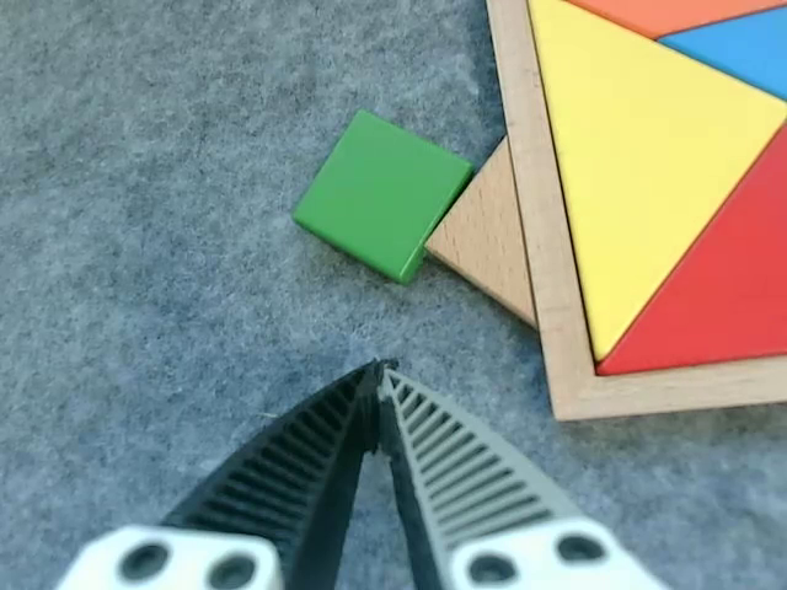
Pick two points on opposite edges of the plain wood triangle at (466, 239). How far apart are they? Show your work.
Real size: about 2.4 cm
Edge pixels: (425, 246), (521, 232)
Apparent size = sqrt((521 - 425)^2 + (246 - 232)^2) = 97 px
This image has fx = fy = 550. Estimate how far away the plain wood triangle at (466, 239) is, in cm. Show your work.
Depth = focal length * real size / apparent size = 550 * 2.4 / 97 = 13.6 cm
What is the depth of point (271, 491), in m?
0.092
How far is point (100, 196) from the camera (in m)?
0.184
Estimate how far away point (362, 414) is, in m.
0.119
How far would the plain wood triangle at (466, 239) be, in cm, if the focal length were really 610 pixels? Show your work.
Depth = focal length * real size / apparent size = 610 * 2.4 / 97 = 15.1 cm
